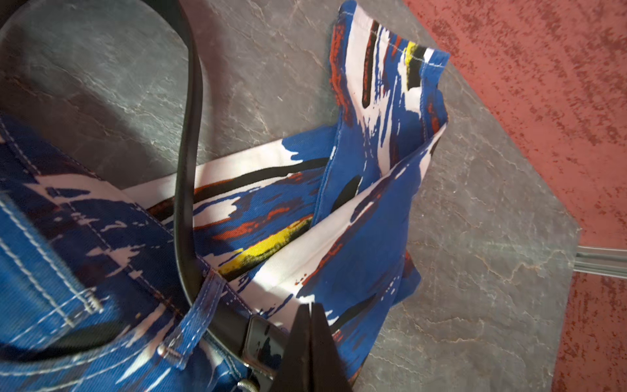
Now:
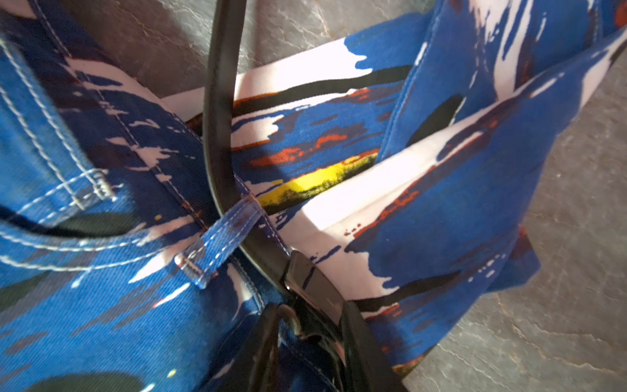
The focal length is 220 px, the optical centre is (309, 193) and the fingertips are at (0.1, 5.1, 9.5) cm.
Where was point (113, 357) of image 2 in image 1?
out of view
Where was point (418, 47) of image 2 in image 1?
[331, 148]
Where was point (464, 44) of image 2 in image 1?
[357, 145]
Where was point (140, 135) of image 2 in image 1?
[111, 238]
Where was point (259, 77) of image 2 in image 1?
[217, 168]
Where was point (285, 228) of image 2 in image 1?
[247, 288]
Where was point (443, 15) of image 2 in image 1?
[343, 130]
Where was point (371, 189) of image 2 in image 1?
[311, 246]
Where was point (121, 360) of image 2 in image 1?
out of view
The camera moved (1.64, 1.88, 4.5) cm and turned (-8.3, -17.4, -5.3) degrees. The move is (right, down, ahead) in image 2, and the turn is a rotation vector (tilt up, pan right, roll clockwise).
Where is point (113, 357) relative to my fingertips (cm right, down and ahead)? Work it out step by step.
Match in image 1: out of view, so can't triangulate
Depth ~ 8.4 cm
Right of the camera ~ -7.5 cm
Down from the camera ~ 5.9 cm
From the fingertips = (right, down, depth) - fingertips = (-7.5, 5.9, 8.4) - (0.1, 5.1, 9.5) = (-7.6, 0.8, -1.1) cm
Would the fingertips close on that exact spot? no
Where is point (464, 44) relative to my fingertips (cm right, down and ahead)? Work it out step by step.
Match in image 1: (357, 145)
Lens distortion: small, but non-square pixels can throw off triangulation
Depth ~ 13.6 cm
Right of the camera ~ 9.6 cm
Down from the camera ~ -8.6 cm
From the fingertips = (right, down, depth) - fingertips = (9.6, -8.6, 13.6) - (0.1, 5.1, 9.5) = (9.5, -13.7, 4.1) cm
Would the fingertips close on that exact spot? no
